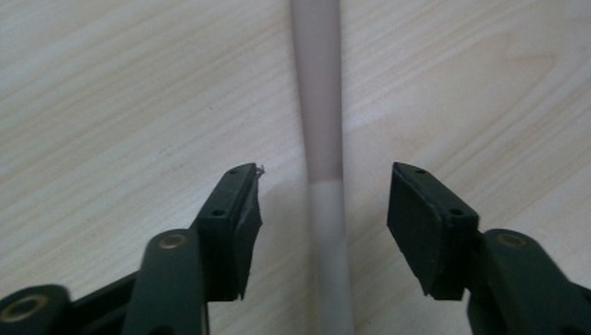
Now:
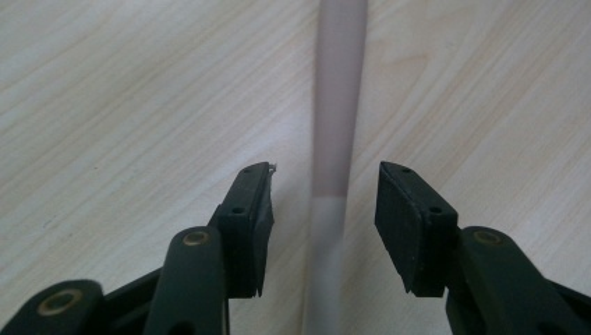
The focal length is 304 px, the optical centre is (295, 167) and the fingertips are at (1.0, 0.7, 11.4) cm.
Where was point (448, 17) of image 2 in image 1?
[586, 19]
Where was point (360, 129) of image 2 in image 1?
[468, 120]
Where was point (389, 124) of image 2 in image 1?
[502, 120]
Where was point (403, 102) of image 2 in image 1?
[521, 100]
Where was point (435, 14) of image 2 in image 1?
[573, 15]
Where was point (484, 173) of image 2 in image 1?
out of view
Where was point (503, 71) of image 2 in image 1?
out of view
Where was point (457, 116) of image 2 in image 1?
[578, 124]
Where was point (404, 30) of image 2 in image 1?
[535, 26]
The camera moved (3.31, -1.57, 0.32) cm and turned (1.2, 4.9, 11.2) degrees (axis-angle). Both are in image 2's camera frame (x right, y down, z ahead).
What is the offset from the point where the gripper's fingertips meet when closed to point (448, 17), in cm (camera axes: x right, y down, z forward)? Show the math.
In image 1: (586, 19)
Lens distortion: small
Without the rotation = (586, 19) rotated by (-1.2, -4.9, -11.2) degrees = (507, -10)
Disparity in x = 507 - 448 = 59 px
Pixels from centre = 507 - 295 = 212 px
Depth = (focal length * move right - pixels from centre * move ahead) / disparity = (304 * 3.31 - 212 * 0.32) / 59 = (1006.24 - 67.84) / 59 = 938.4 / 59 = 15.9 cm
Right of the camera = (x - centre x) * depth / focal length = (448 - 295) * 15.9 / 304 = 8.0 cm
Down from the camera = (y - centre y) * depth / focal length = (17 - 167) * 15.9 / 304 = -7.8 cm
From the fingertips = (right, down, depth) - fingertips = (8.0, -7.8, 15.9) - (1.0, 0.7, 11.4) = (7.0, -8.5, 4.5) cm
Between the fingers? no
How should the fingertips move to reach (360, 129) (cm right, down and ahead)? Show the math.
In image 1: (468, 120)
Lens distortion: small
Without the rotation = (468, 120) rotated by (-1.2, -4.9, -11.2) degrees = (424, 100)
Disparity in x = 424 - 360 = 64 px
Pixels from centre = 424 - 295 = 129 px
Depth = (focal length * move right - pixels from centre * move ahead) / disparity = (304 * 3.31 - 129 * 0.32) / 64 = (1006.24 - 41.28) / 64 = 964.96 / 64 = 15.1 cm
Right of the camera = (x - centre x) * depth / focal length = (360 - 295) * 15.1 / 304 = 3.2 cm
Down from the camera = (y - centre y) * depth / focal length = (129 - 167) * 15.1 / 304 = -1.9 cm
From the fingertips = (right, down, depth) - fingertips = (3.2, -1.9, 15.1) - (1.0, 0.7, 11.4) = (2.2, -2.6, 3.7) cm
Between the fingers? no
